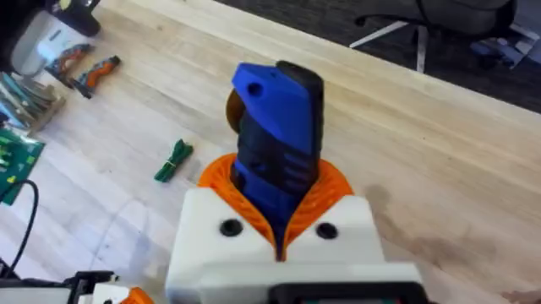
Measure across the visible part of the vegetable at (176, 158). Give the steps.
True span ~ 9.3 cm
Endpoints: (162, 182), (186, 143)
Apparent span = sqrt((186 - 162)**2 + (182 - 143)**2) = 46 px
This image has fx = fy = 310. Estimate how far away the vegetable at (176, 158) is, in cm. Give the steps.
Distance = focal length * true span / apparent span = 310 * 9.3 / 46 = 62.7 cm
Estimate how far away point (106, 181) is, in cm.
68.3
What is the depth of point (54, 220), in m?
0.682
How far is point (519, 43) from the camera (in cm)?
131.0
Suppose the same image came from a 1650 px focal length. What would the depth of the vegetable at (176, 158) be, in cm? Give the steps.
Distance = focal length * true span / apparent span = 1650 * 9.3 / 46 = 333.6 cm
